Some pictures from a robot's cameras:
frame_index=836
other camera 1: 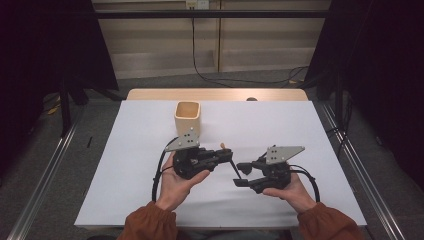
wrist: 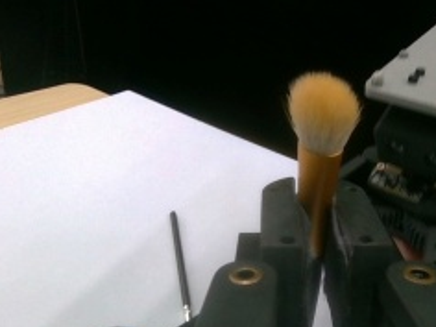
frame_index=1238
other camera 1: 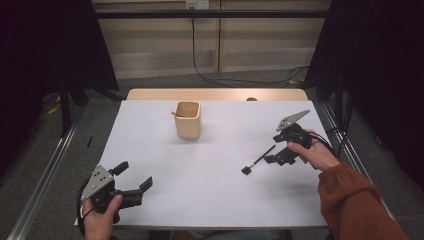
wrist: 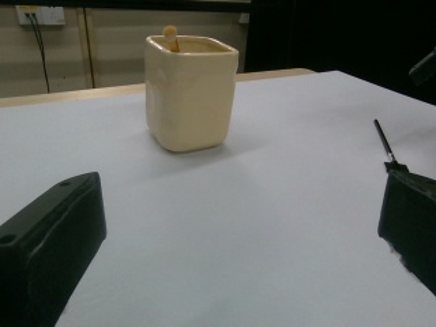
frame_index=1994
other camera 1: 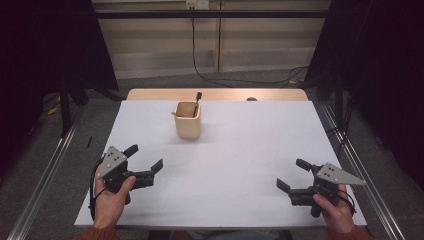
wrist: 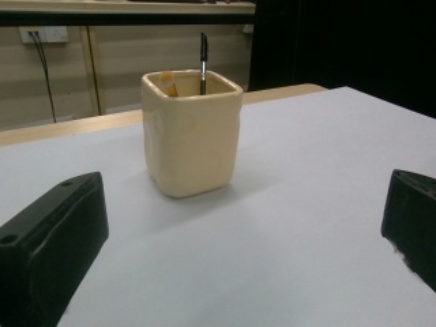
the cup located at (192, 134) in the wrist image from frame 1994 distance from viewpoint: 26.4cm.
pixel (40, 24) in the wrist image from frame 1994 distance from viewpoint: 86.3cm.
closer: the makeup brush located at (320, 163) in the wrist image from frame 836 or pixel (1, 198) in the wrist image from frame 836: The makeup brush located at (320, 163) in the wrist image from frame 836.
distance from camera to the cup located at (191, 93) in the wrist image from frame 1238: 29.0cm.
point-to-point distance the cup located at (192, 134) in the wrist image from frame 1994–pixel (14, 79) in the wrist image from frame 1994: 127.0cm.
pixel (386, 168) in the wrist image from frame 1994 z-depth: 39.2cm.
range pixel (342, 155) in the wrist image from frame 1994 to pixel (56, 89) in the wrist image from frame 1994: 130.9cm.
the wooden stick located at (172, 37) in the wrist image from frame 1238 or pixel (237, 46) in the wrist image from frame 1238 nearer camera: The wooden stick located at (172, 37) in the wrist image from frame 1238.
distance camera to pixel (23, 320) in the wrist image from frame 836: 26.9cm.
